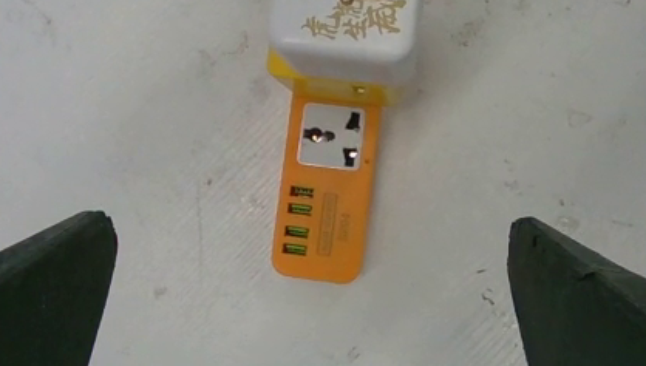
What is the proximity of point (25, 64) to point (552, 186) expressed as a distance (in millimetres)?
328

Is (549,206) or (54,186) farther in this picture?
(54,186)

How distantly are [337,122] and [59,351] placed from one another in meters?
0.254

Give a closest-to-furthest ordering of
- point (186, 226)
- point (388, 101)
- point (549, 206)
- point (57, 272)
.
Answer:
point (57, 272)
point (388, 101)
point (549, 206)
point (186, 226)

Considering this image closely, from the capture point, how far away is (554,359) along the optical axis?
12.0 centimetres

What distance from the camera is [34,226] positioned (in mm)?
414

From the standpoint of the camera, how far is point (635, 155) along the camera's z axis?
0.373 metres

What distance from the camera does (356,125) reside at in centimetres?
36.1

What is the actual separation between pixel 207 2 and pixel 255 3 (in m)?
0.030

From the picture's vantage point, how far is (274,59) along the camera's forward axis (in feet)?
1.006

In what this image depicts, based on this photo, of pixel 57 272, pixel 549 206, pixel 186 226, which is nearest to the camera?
pixel 57 272

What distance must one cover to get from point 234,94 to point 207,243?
0.090 metres

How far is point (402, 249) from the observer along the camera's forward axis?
387mm

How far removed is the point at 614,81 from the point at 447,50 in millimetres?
96

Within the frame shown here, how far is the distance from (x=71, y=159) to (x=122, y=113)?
0.043m

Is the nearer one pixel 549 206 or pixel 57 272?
pixel 57 272

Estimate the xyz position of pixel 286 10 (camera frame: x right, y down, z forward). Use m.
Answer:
(-0.013, -0.064, 0.246)

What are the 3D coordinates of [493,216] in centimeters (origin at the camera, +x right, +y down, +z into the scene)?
(9.8, 1.9, 38.1)

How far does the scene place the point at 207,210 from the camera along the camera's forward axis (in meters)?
0.401

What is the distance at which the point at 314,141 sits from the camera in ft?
1.191

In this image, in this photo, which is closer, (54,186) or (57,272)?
(57,272)

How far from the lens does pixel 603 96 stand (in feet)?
1.232

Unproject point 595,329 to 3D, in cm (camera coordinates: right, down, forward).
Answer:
(4.1, 2.2, 10.0)
